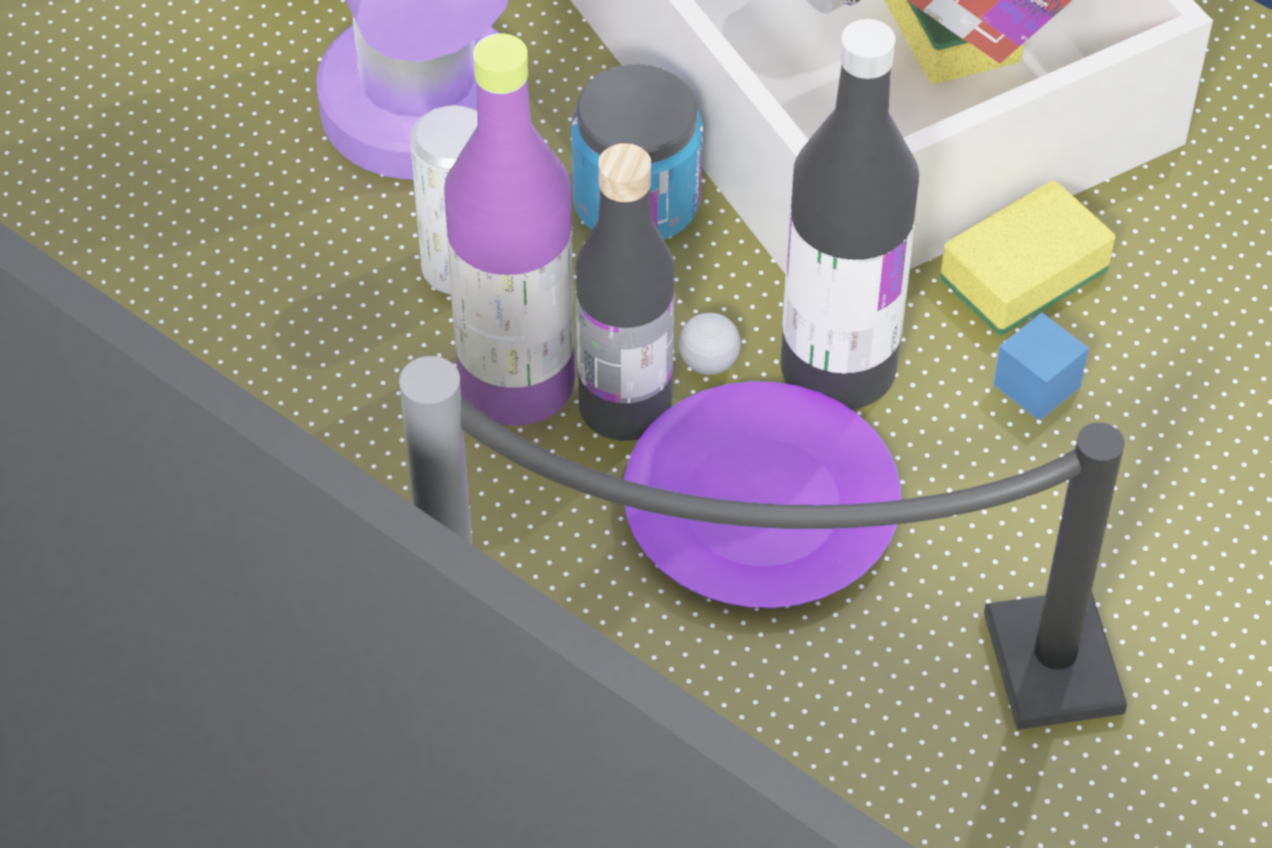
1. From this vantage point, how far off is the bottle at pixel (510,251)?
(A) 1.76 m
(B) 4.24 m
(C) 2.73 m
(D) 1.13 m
A
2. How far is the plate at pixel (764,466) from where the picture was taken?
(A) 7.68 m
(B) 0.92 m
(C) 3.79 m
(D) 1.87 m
D
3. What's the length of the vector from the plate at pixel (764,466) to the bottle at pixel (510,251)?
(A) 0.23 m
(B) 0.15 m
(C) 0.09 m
A
